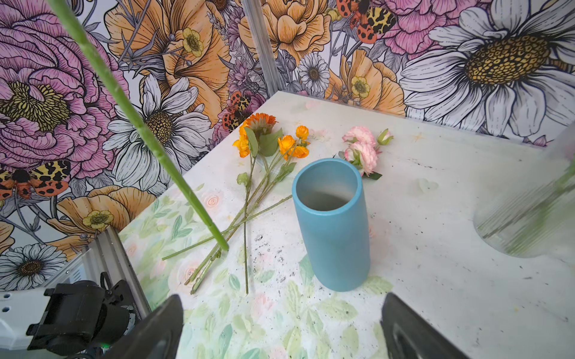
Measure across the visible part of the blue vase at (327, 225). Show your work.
True size ≈ 7.3 cm
Edge pixels: (301, 230), (367, 219)
Size in pixels = √((367 - 301)² + (230 - 219)²) = 67 px
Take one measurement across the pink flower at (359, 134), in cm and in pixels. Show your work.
True size ≈ 6.4 cm
Edge pixels: (346, 132), (374, 138)
Size in pixels = √((374 - 346)² + (138 - 132)²) = 29 px
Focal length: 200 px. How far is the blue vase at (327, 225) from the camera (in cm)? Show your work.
Distance from the camera = focal length × true size / size in pixels = 200 × 7.3 / 67 = 21.8 cm
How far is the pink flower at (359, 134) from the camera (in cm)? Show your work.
Distance from the camera = focal length × true size / size in pixels = 200 × 6.4 / 29 = 44.1 cm
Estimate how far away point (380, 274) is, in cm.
33.9
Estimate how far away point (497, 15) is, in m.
0.337
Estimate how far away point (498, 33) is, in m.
0.350
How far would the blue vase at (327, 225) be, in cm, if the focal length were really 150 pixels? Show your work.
Distance from the camera = focal length × true size / size in pixels = 150 × 7.3 / 67 = 16.3 cm
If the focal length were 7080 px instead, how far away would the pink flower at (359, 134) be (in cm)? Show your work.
Distance from the camera = focal length × true size / size in pixels = 7080 × 6.4 / 29 = 1562.5 cm
